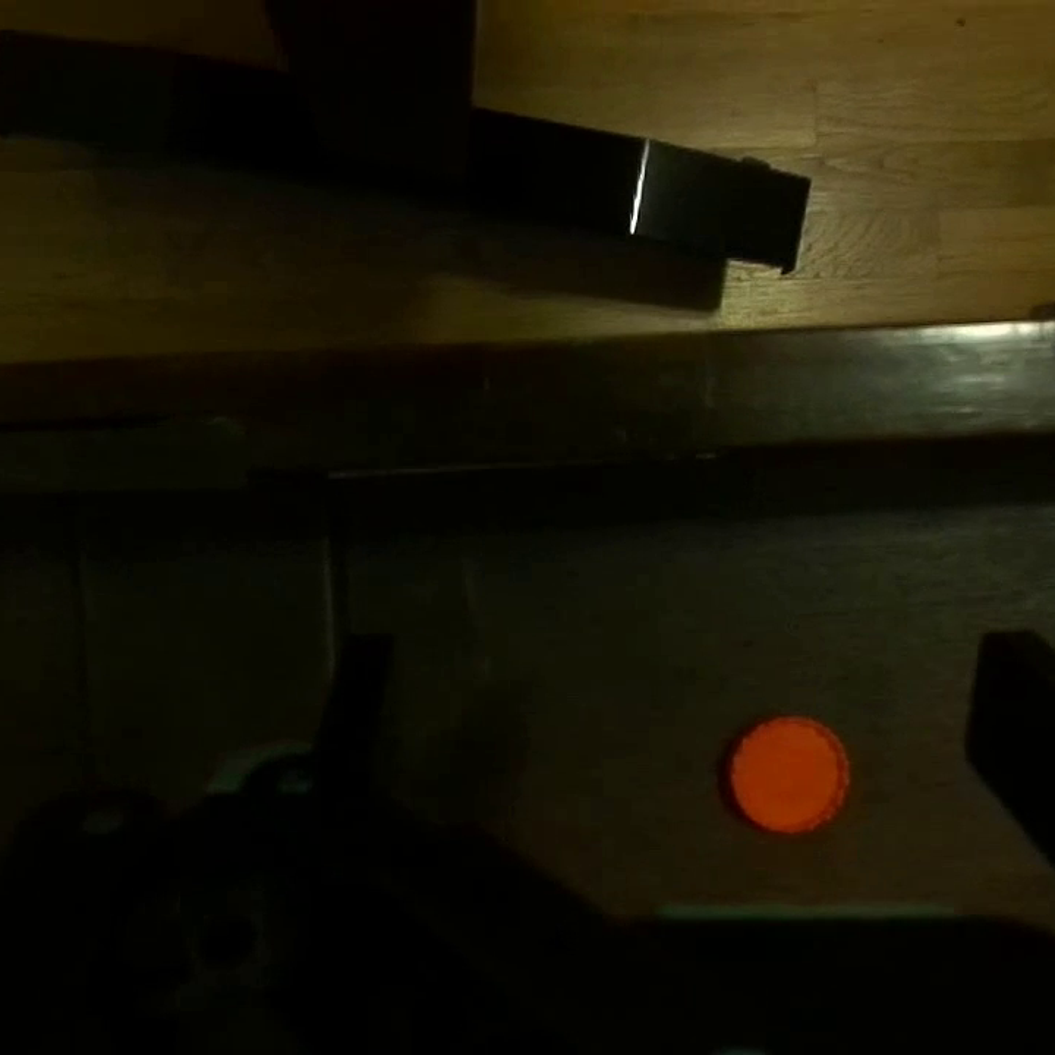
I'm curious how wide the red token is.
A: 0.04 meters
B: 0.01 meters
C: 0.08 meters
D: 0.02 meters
A

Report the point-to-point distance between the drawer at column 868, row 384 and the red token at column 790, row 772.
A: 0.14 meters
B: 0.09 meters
A

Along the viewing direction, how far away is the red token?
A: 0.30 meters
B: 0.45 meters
A

